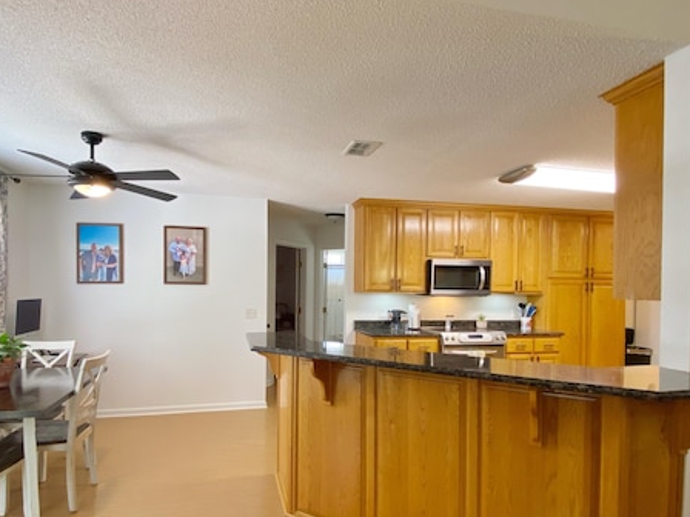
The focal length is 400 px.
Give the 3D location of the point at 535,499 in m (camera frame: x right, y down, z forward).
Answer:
(0.81, 1.04, 1.70)

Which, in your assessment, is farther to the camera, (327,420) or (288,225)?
(288,225)

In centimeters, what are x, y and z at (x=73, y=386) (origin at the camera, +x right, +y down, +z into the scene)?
(-168, 80, 230)

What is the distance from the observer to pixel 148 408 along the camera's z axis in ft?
13.6

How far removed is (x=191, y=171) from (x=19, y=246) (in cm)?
200

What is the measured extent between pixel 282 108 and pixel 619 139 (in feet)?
5.55

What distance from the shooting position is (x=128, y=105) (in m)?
2.23

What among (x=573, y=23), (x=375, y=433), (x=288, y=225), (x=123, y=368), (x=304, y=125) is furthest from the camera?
(x=288, y=225)

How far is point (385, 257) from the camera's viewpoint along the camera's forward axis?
457cm

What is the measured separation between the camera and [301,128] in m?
2.57

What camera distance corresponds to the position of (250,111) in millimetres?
2321

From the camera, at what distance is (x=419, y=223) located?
4.72 metres

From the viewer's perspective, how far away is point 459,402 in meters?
1.86

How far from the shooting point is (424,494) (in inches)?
75.4

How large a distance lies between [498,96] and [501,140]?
66 centimetres

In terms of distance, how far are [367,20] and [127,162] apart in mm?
2515

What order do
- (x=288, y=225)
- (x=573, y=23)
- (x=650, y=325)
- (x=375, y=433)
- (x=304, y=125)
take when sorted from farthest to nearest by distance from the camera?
(x=288, y=225)
(x=650, y=325)
(x=304, y=125)
(x=375, y=433)
(x=573, y=23)

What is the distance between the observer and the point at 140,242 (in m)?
4.30

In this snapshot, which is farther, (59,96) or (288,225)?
(288,225)

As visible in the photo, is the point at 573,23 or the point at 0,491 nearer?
the point at 573,23

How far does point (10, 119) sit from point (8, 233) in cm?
173

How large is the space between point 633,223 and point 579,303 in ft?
10.9

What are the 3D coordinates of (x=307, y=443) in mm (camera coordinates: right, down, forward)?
(-234, 1118, 2311)
